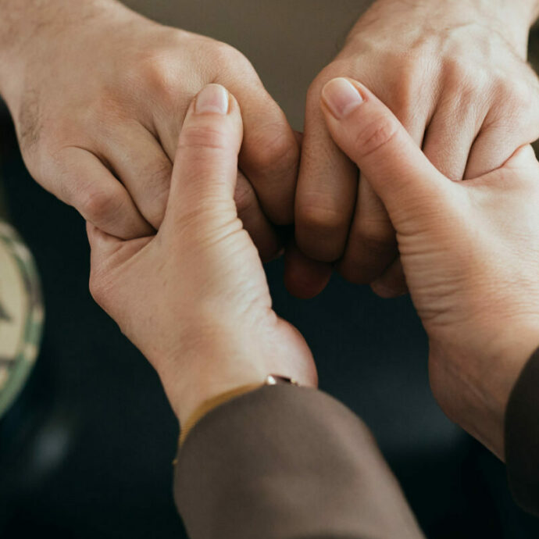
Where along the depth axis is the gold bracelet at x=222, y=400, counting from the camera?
67.2cm
